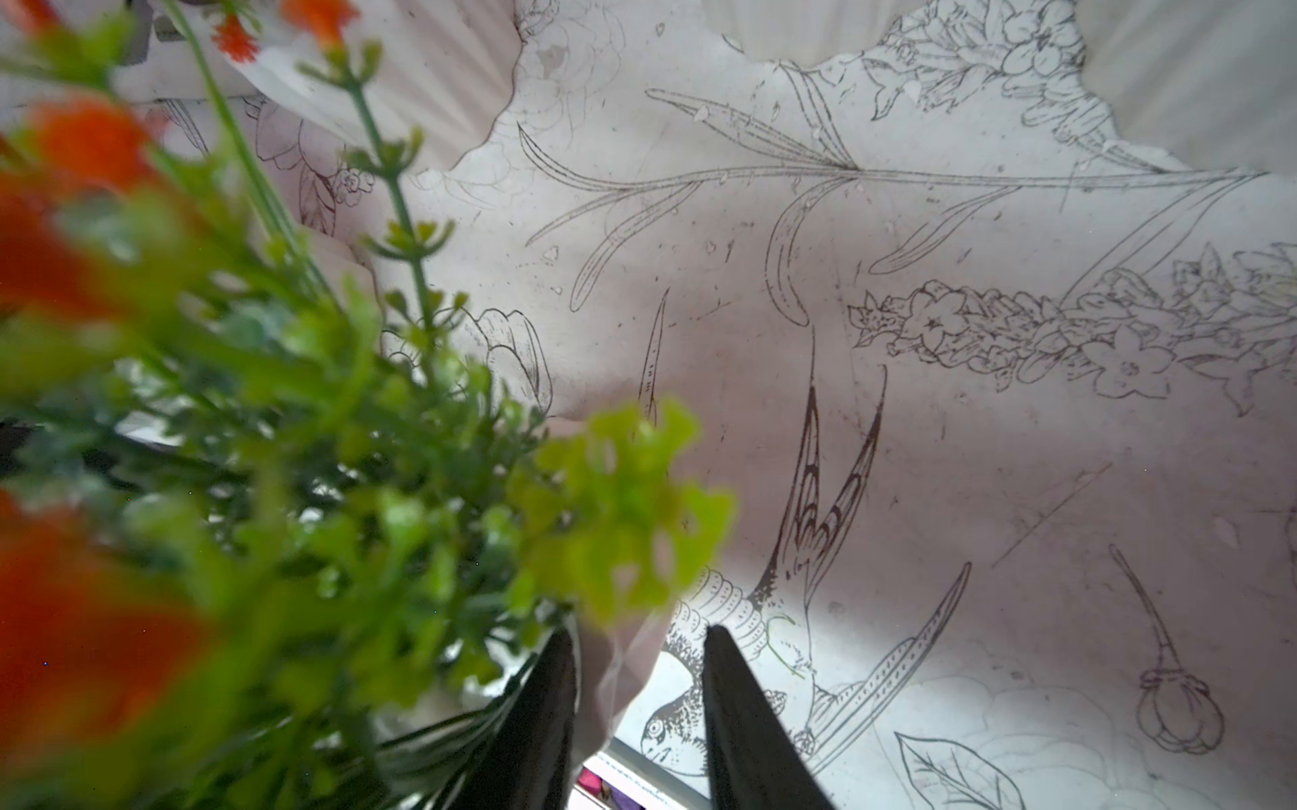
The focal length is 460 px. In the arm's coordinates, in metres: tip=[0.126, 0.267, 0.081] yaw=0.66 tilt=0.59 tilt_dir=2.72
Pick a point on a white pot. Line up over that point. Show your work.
White pot: at (799, 32)
Where the gripper would land: (698, 561)
Error right in the picture ≈ 0.035 m
Error up in the picture ≈ 0.171 m
Picture right, in the arm's axes = (cos(yaw), sin(yaw)) = (cos(0.66), sin(0.66)) = (0.790, 0.613)
Picture up, in the arm's axes = (-sin(yaw), cos(yaw)) = (-0.613, 0.790)
Move = error right * picture right + error up * picture up = 0.035 * (0.790, 0.613) + 0.171 * (-0.613, 0.790) = (-0.077, 0.157) m
New position = tip + move = (0.126, 0.267) + (-0.077, 0.157) = (0.049, 0.424) m
Distance to move = sqrt((-0.077)^2 + 0.157^2) = 0.175 m
Lined up before the move (within 0.02 m)? 0.175 >= 0.02, so no
